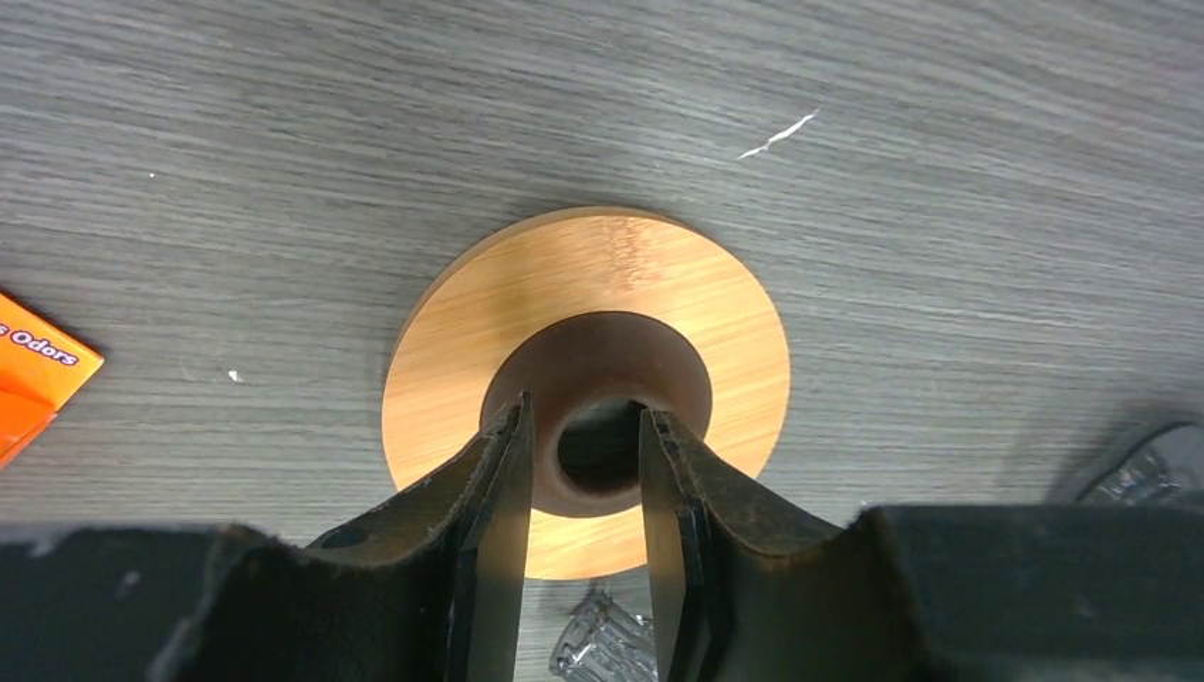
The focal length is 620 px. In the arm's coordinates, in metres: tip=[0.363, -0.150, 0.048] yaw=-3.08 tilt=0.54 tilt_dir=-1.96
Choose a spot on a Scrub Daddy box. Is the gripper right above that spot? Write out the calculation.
Scrub Daddy box: pixel (47, 363)
Where the gripper would land: (579, 399)
Offset right in the picture ~ -0.124 m
Offset up in the picture ~ 0.015 m
Picture right, in the arm's axes = (cos(yaw), sin(yaw)) = (cos(-3.08), sin(-3.08)) = (-0.998, -0.062)
Picture up, in the arm's axes = (-sin(yaw), cos(yaw)) = (0.062, -0.998)
Move = offset right * picture right + offset up * picture up = -0.124 * (-0.998, -0.062) + 0.015 * (0.062, -0.998) = (0.125, -0.007) m
Goal = tip + move = (0.363, -0.150) + (0.125, -0.007) = (0.488, -0.157) m
Length of the move = sqrt(0.125**2 + (-0.007)**2) = 0.125 m
Lined up (within 0.02 m)? 0.125 >= 0.02, so no
